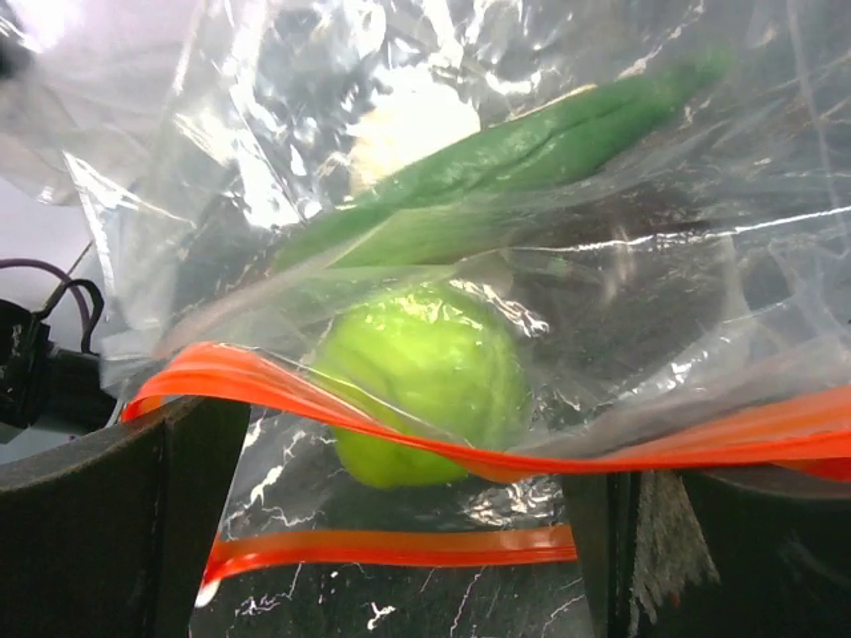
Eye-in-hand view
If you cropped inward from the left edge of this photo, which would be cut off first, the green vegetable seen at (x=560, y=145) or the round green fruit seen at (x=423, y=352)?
The round green fruit
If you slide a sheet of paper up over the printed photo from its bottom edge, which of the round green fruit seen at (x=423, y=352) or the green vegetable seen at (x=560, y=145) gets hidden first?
The round green fruit
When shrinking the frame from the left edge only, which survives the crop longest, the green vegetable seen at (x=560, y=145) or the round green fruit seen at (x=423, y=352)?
The green vegetable
